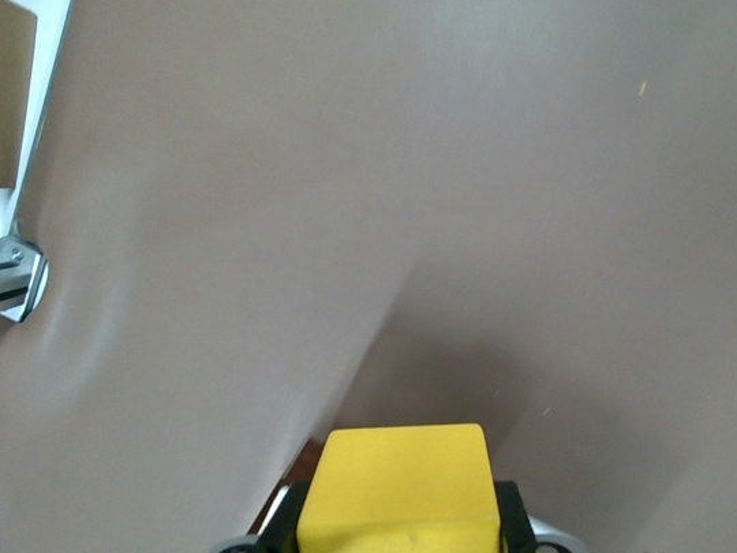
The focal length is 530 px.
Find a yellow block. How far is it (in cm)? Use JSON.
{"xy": [399, 527], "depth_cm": 12.4}
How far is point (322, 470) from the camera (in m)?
0.142
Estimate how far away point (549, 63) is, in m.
0.455
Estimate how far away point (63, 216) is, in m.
0.510
